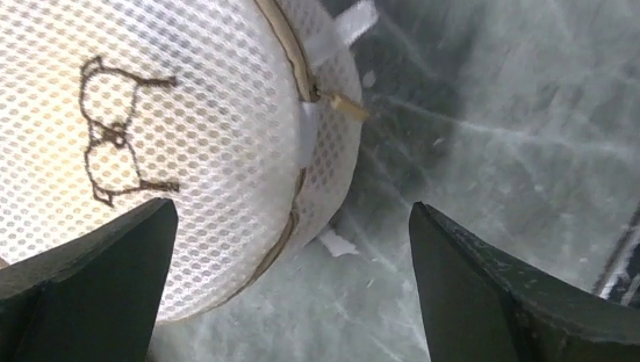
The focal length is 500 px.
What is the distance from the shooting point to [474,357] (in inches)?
3.69

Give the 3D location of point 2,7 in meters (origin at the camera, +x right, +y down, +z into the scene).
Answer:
(-0.113, -0.062, 0.172)

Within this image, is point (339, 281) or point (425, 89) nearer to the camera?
point (425, 89)

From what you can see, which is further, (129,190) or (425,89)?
(425,89)

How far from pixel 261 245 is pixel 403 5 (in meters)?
0.139

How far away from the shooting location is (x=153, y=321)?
133 mm

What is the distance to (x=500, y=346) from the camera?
0.081 meters

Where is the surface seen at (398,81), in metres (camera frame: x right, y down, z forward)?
(0.039, -0.049, 0.247)

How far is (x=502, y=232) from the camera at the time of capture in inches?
9.36

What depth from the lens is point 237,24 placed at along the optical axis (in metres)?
0.161

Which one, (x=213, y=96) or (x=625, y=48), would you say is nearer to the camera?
(x=213, y=96)

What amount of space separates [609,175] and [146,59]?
19.7 cm

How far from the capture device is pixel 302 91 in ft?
0.544

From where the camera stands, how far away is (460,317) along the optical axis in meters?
0.102

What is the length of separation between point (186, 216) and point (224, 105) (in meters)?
0.044

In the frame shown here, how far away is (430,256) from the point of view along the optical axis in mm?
126

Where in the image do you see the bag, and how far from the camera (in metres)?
(216,207), 0.181 metres
